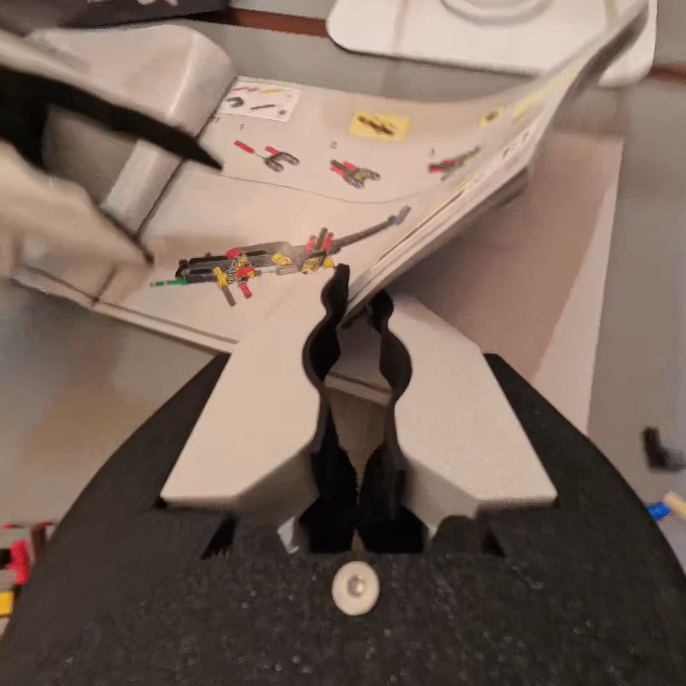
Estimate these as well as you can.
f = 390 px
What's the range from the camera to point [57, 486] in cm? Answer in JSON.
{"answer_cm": 20.1}

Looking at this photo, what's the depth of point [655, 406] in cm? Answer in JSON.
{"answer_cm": 17.8}

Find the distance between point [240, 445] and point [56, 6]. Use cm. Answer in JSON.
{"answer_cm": 41.5}

